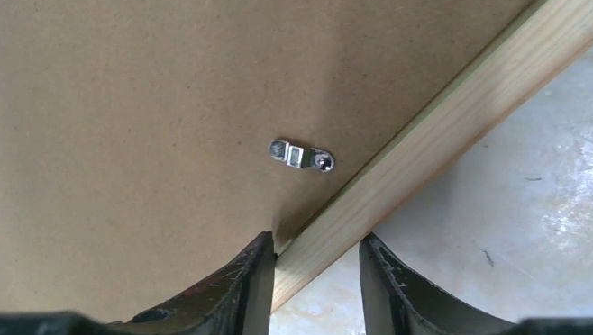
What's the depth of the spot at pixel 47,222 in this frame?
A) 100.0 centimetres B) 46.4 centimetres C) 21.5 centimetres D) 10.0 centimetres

C)

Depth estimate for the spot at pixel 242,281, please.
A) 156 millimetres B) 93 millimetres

B)

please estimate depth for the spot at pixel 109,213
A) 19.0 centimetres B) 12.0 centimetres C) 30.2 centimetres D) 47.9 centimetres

A)

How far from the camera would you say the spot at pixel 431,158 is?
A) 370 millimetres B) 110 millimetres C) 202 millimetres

B)

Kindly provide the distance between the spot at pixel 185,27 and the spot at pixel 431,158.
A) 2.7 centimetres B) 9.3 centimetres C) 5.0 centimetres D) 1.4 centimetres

B)

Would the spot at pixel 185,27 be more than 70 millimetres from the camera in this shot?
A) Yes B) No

A)

